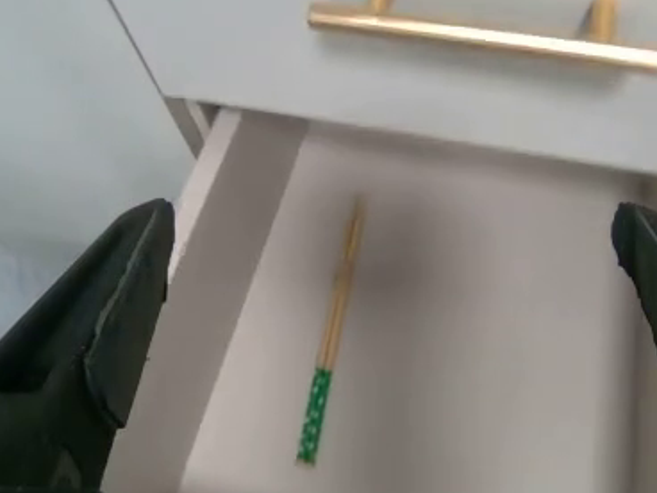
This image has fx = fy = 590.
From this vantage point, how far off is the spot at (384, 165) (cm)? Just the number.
56.7
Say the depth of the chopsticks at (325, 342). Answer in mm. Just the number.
505
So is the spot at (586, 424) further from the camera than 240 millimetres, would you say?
Yep.
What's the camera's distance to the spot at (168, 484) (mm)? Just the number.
448
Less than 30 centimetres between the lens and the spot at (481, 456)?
Nope.
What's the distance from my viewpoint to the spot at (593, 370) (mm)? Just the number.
466
